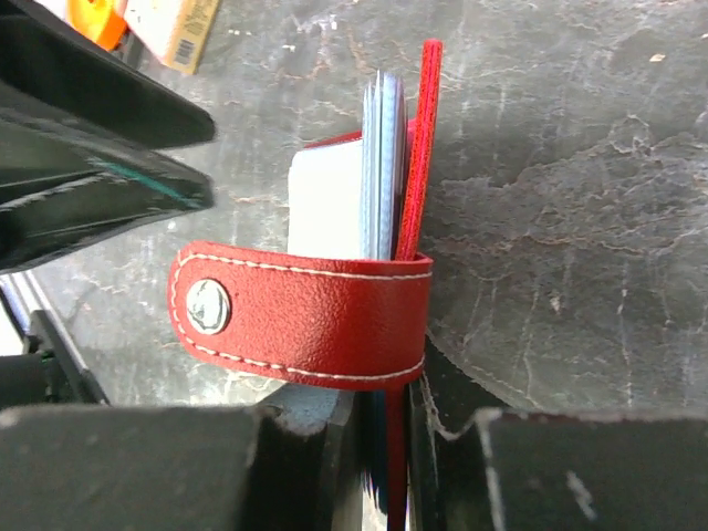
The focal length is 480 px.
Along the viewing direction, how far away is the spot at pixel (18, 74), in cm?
19.7 cm

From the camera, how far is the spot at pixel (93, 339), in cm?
42.7 cm

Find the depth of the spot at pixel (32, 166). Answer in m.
0.160 m

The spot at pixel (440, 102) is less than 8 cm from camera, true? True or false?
False

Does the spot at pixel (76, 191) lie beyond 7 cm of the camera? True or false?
True

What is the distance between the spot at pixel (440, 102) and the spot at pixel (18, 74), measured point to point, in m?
0.166 m

